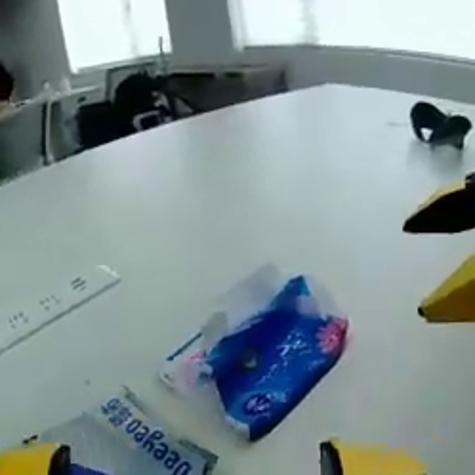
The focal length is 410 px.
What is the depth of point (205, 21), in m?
2.472
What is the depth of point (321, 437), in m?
0.247
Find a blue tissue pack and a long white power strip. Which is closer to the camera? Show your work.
Blue tissue pack: at (268, 361), depth ≈ 30.0 cm
Long white power strip: at (4, 330), depth ≈ 39.8 cm
Comparison: 30.0 < 39.8
Answer: blue tissue pack
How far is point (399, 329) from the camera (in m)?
0.317
